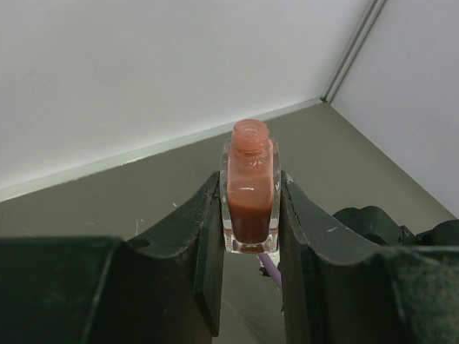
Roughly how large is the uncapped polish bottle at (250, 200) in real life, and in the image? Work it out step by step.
True size: about 5.0 cm
Edge pixels: (250, 119), (250, 253)
Size in pixels = 253 - 119 = 134 px
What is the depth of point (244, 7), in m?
0.598
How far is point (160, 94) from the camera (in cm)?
61.2
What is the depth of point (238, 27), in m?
0.621
